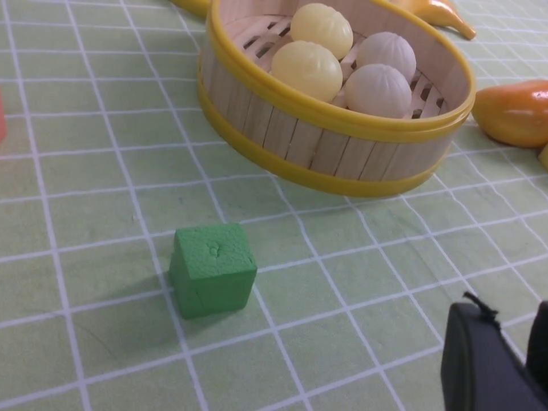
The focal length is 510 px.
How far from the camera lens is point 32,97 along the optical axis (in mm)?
369

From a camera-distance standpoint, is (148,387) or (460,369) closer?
(460,369)

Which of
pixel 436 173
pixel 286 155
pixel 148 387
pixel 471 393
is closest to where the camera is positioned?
pixel 471 393

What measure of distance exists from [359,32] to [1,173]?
341 mm

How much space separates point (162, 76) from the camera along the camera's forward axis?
1.400 ft

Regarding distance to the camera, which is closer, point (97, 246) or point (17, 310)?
point (17, 310)

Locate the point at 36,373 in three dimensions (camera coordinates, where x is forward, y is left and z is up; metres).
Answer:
(0.237, 0.105, -0.075)

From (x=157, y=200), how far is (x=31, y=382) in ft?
0.422

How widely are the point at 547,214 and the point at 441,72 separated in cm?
15.6

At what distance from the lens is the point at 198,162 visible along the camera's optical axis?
1.190 feet

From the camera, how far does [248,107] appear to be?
14.15 inches

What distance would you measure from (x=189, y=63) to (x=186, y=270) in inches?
9.89

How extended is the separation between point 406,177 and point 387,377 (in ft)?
0.533

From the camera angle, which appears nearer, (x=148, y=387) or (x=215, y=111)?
(x=148, y=387)

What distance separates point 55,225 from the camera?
0.971 feet

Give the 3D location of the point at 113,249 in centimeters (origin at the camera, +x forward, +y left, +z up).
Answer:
(29.4, 8.9, -2.4)

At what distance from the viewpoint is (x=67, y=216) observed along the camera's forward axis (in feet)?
0.993

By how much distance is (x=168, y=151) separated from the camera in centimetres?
36.4

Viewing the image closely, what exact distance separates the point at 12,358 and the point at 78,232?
0.259ft

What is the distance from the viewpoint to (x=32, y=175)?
12.53 inches

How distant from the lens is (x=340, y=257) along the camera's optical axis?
33.2cm

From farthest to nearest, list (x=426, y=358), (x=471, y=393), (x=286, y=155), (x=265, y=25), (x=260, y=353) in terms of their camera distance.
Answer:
(x=265, y=25) → (x=286, y=155) → (x=426, y=358) → (x=260, y=353) → (x=471, y=393)

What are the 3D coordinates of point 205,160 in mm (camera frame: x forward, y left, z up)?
(367, 48, 31)
